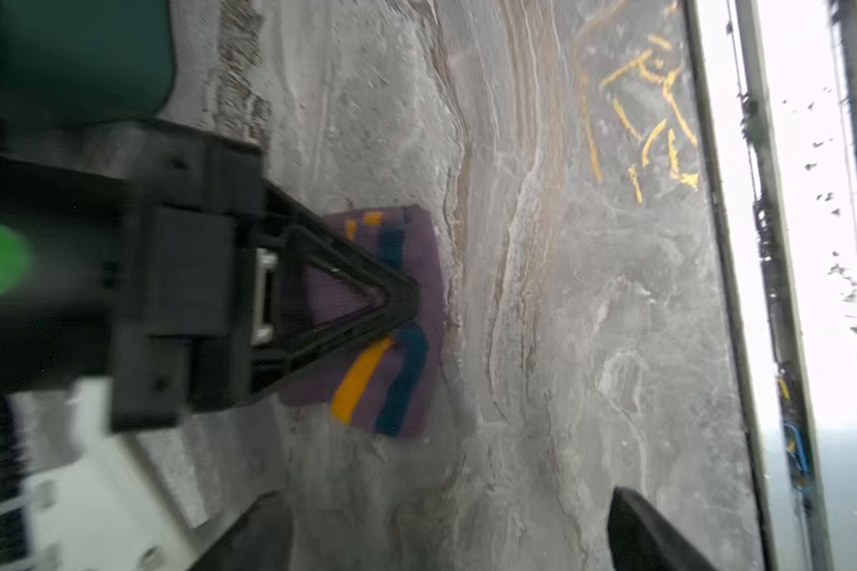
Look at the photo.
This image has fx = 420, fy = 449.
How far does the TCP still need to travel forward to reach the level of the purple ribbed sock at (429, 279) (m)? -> About 0.112 metres along the axis.
